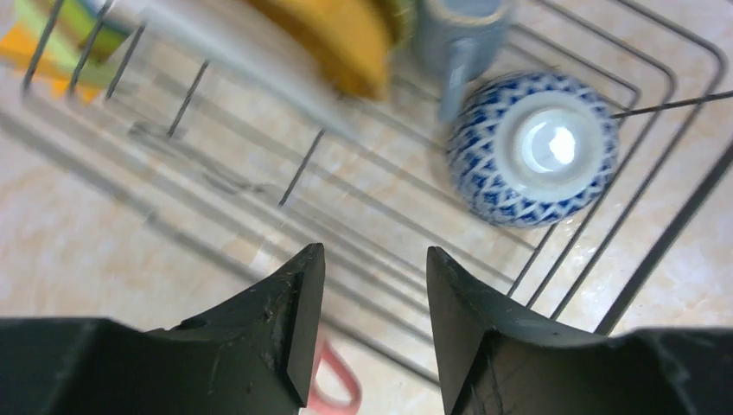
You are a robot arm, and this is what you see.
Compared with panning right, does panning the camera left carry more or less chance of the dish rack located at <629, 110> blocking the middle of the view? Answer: less
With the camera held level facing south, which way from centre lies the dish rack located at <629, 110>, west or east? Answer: west
